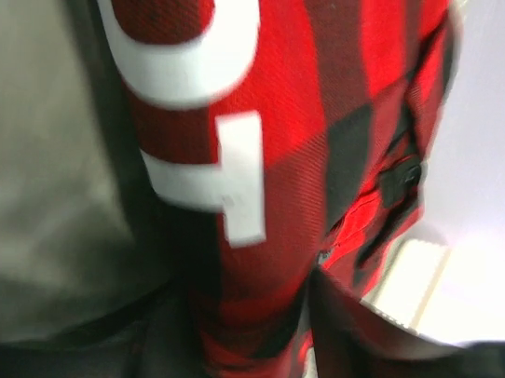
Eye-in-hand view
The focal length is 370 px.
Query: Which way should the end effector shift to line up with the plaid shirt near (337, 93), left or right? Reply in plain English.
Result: To reach the plaid shirt near (337, 93), the hand has to go right.
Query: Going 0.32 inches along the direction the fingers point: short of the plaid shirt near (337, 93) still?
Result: Yes.
